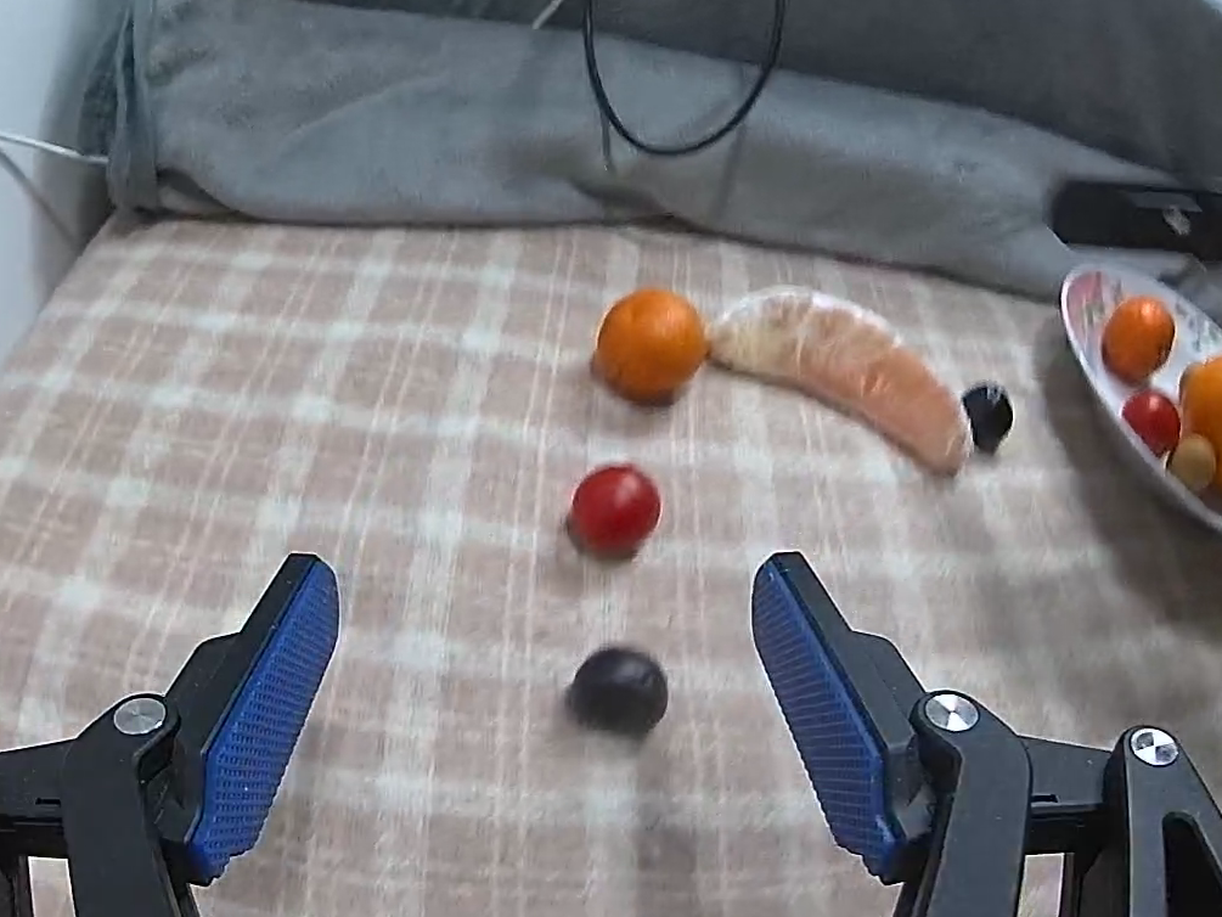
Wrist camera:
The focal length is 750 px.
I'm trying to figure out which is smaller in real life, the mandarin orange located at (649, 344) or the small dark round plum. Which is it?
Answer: The small dark round plum.
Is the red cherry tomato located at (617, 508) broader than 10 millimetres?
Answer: Yep.
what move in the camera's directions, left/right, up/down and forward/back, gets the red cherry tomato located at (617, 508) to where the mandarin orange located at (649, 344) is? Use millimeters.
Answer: 14 millimetres to the right, 47 millimetres up, 37 millimetres forward.
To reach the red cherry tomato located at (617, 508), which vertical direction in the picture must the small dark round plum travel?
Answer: Up.
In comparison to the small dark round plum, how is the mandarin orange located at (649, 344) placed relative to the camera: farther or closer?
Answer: Farther.
